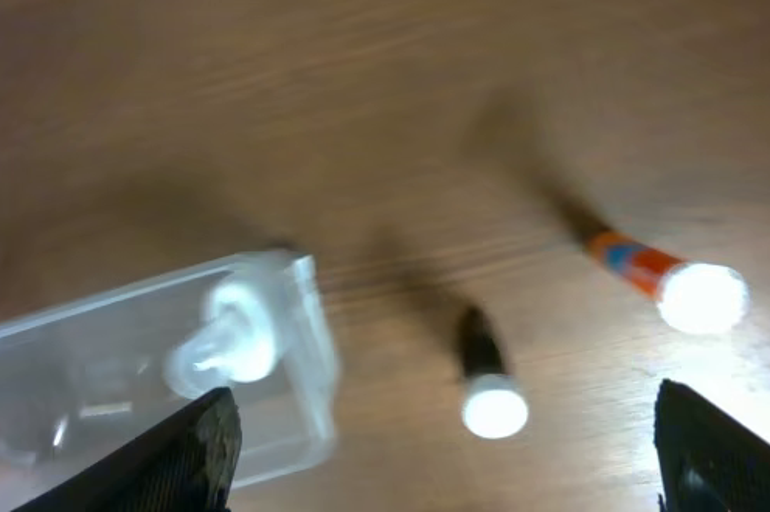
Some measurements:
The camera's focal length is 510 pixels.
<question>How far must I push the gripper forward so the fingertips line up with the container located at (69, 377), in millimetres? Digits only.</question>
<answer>237</answer>
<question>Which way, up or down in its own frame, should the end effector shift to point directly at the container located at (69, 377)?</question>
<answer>down</answer>
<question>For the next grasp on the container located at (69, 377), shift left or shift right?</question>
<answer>left</answer>
